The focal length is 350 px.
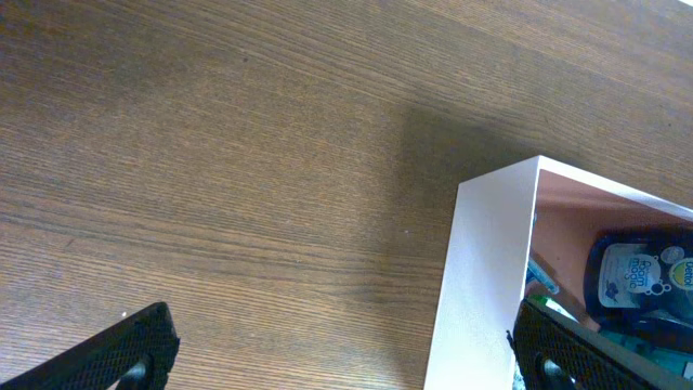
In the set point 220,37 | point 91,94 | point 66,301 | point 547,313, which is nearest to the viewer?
point 547,313

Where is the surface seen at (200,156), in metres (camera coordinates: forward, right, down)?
(0.260, -0.109, -0.029)

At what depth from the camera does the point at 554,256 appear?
0.322m

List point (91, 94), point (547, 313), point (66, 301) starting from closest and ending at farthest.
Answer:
1. point (547, 313)
2. point (66, 301)
3. point (91, 94)

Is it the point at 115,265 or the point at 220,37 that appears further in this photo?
the point at 220,37

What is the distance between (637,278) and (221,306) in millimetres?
321

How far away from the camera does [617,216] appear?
0.965 ft

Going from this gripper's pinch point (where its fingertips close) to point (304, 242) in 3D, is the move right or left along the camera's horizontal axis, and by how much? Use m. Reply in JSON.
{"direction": "left", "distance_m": 0.032}

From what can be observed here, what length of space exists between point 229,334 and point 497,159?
0.271m

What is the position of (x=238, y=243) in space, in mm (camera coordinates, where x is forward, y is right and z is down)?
(257, -80, 35)

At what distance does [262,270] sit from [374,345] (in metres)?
0.103

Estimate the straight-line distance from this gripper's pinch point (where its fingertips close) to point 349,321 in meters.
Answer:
0.182

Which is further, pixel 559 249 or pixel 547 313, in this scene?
pixel 559 249

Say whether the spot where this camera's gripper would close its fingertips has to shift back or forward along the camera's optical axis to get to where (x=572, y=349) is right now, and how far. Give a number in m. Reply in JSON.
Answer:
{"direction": "back", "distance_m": 0.024}

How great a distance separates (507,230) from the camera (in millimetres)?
231

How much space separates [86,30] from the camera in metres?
0.256

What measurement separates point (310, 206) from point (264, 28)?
0.505 feet

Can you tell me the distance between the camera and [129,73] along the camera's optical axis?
258 mm

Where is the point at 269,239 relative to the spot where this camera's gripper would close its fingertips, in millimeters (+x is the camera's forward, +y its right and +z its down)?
(167, -58, -1)

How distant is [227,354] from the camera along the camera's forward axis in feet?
0.793

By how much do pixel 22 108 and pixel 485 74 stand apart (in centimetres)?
37.6

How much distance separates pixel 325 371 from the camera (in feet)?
0.841

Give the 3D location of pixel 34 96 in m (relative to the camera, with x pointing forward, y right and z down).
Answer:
(0.240, -0.216, -0.068)

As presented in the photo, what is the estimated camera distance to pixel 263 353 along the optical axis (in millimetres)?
248

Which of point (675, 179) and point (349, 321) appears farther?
point (675, 179)

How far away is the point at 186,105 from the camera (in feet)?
0.869

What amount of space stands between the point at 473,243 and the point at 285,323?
15.2 centimetres
